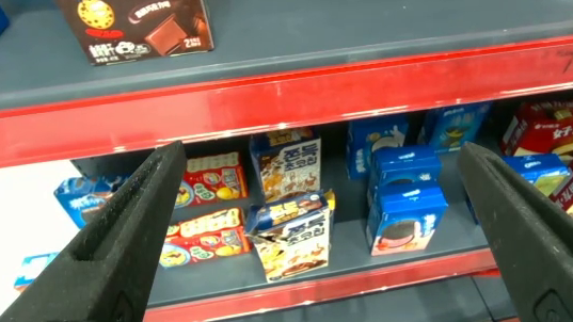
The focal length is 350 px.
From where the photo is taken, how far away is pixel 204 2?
22.7cm

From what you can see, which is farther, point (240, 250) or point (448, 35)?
point (240, 250)

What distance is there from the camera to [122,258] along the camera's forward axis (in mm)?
81

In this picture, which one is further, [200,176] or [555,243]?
[200,176]

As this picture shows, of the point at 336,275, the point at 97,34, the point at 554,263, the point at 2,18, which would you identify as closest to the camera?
the point at 554,263

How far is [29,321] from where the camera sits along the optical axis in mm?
65

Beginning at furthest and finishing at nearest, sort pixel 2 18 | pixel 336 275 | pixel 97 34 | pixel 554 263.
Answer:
1. pixel 336 275
2. pixel 2 18
3. pixel 97 34
4. pixel 554 263

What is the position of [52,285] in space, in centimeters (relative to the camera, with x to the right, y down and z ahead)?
(-4.9, 2.6, 7.2)

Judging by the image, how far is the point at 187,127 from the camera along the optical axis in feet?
0.799

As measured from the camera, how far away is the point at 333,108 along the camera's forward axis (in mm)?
250

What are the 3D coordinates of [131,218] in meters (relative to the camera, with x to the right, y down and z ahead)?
(-0.040, 0.015, 0.090)

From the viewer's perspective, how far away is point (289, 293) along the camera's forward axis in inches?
20.95

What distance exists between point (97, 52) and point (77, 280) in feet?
0.693

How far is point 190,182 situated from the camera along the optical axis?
0.587 m

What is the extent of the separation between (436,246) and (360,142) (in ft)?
0.688

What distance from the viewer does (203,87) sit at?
9.11 inches

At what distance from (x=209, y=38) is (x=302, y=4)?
0.306ft

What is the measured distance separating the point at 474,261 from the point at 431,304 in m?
0.292

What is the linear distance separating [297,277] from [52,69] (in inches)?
16.23

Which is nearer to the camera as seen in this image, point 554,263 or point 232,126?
point 554,263

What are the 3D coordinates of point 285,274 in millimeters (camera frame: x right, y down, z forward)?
(-1, 171, 518)

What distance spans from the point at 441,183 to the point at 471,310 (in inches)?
14.74

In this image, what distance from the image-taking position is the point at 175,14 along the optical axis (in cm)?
22.9
